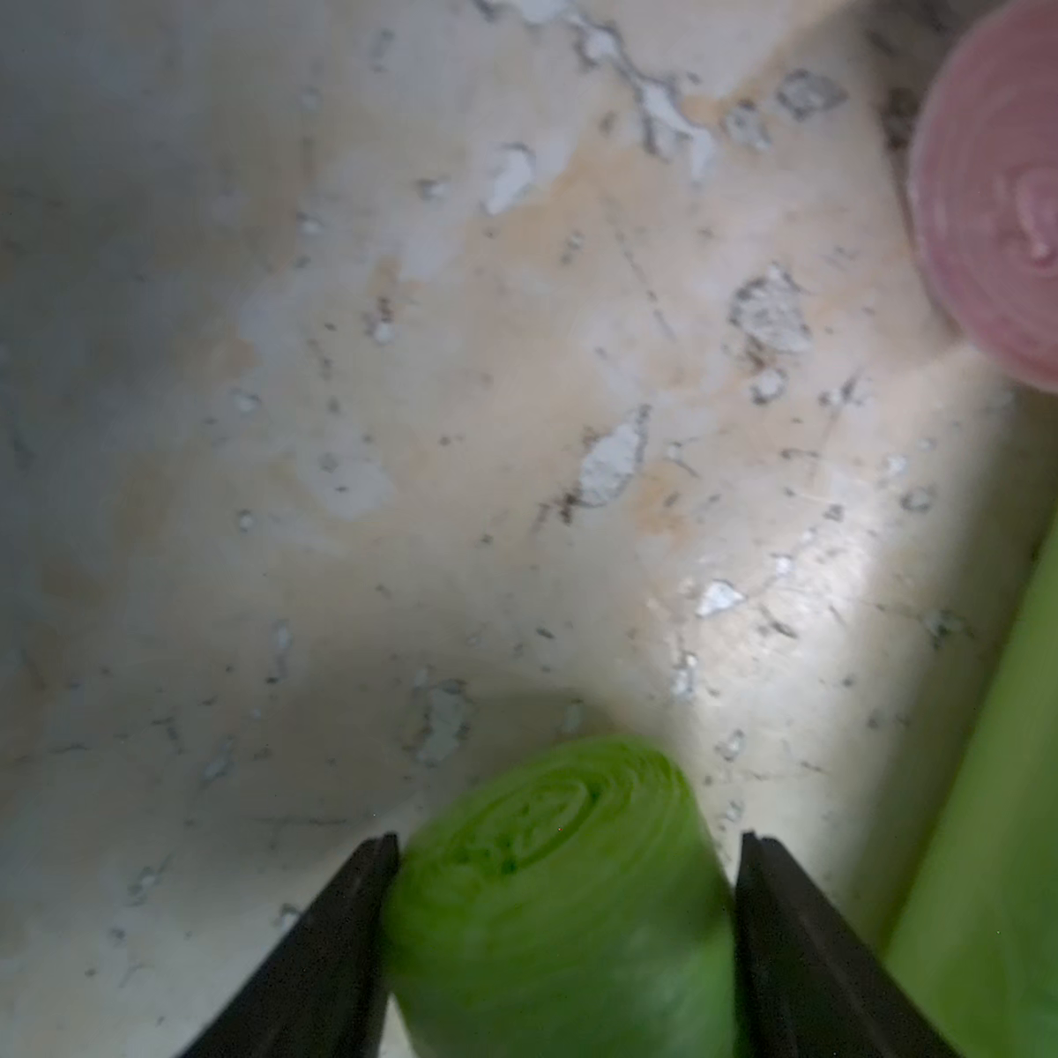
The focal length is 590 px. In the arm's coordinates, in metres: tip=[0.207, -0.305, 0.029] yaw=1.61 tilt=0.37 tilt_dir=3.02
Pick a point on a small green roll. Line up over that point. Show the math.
Small green roll: at (557, 925)
Where the gripper would land: (578, 868)
Offset right in the picture: about -0.004 m
Offset up in the picture: about 0.007 m, ignoring height (the point only appears below the landing spot because of the viewpoint)
Picture right, in the arm's axes = (cos(yaw), sin(yaw)) = (cos(1.61), sin(1.61)) = (-0.039, 0.999)
Picture up, in the arm's axes = (-sin(yaw), cos(yaw)) = (-0.999, -0.039)
Move = offset right * picture right + offset up * picture up = -0.004 * (-0.039, 0.999) + 0.007 * (-0.999, -0.039) = (-0.007, -0.004) m
Target = tip + move = (0.207, -0.305) + (-0.007, -0.004) = (0.200, -0.309) m
Distance to move = sqrt((-0.007)^2 + (-0.004)^2) = 0.008 m
Lined up before the move (within 0.02 m)? 0.008 < 0.02, so yes
